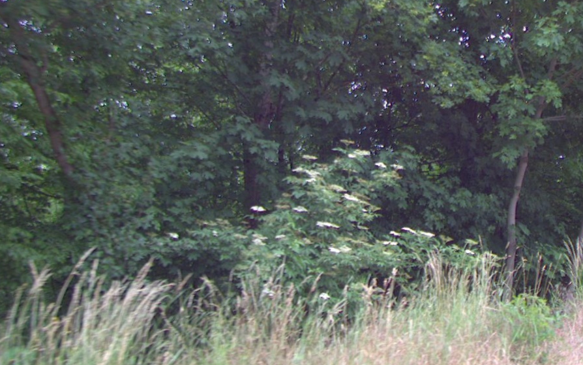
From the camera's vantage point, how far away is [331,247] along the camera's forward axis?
25.9 ft

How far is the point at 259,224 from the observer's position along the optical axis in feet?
26.5

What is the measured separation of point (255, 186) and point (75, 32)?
5.71 m

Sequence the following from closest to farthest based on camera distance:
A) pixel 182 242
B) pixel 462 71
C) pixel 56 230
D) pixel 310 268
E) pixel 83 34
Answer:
pixel 83 34 < pixel 310 268 < pixel 182 242 < pixel 462 71 < pixel 56 230

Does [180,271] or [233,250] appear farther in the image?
[180,271]

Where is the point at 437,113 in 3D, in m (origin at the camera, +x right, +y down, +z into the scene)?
(2.58, -1.16, 11.27)

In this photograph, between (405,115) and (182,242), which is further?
(405,115)

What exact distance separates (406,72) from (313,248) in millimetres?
3334

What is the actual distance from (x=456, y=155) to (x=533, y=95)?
5.36 feet

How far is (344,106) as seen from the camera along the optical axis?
933cm

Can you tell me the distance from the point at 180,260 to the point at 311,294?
2582 millimetres

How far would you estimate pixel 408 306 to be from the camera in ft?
22.2

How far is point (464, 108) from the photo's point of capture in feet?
40.6

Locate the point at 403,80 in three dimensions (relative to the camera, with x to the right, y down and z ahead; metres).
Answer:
(1.75, -1.51, 10.02)

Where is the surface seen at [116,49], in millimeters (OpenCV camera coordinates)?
(-1469, -1073, 5624)

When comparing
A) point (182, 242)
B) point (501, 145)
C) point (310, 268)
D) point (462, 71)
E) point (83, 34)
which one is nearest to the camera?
point (83, 34)

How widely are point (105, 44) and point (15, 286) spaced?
3204 mm

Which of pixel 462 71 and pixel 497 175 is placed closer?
pixel 462 71

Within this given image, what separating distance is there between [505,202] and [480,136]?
55.0 inches

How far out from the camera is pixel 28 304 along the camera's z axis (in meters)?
8.64

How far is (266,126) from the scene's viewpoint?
1030cm

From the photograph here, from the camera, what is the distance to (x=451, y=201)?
10.5m

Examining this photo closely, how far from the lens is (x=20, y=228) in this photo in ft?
25.5
